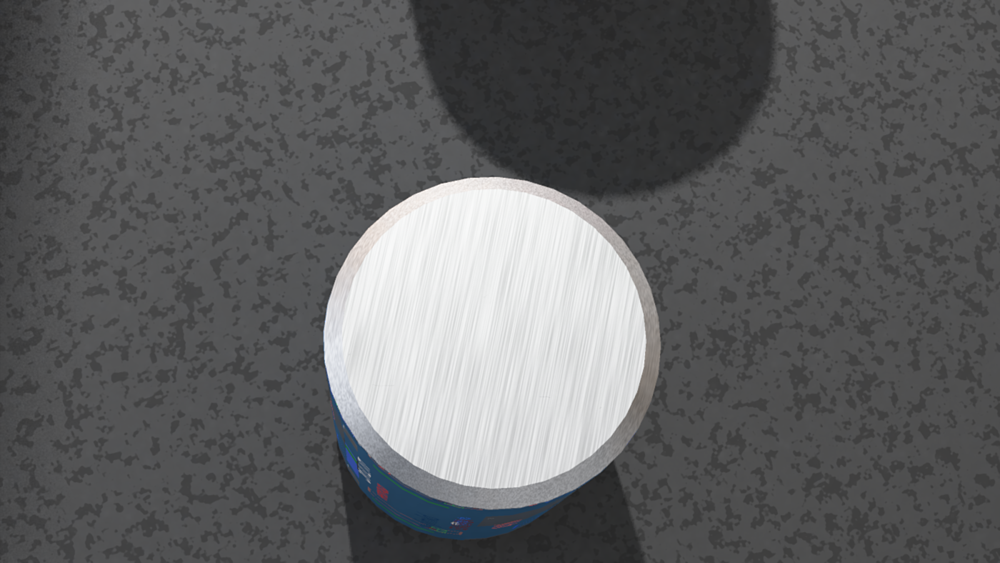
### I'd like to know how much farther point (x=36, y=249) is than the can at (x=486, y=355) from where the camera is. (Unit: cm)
That's about 10.8 cm.

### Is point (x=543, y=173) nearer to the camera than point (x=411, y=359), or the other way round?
Should be point (x=411, y=359).

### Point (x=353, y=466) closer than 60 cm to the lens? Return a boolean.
True

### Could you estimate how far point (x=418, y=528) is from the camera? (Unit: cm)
That's 41.5 cm.

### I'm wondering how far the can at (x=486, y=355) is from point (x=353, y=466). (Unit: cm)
Somewhere around 7.7 cm.

